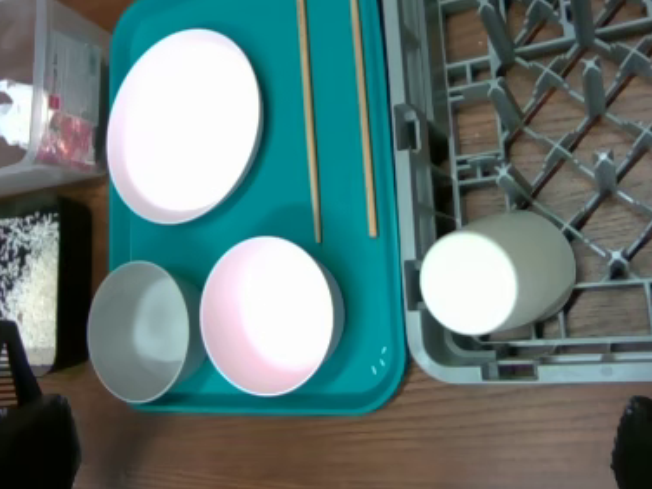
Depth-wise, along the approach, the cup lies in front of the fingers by 186mm.
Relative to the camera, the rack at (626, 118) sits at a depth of 369mm.
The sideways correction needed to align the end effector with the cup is 75mm to the right.
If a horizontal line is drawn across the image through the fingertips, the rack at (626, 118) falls above it.
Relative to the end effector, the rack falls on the right.
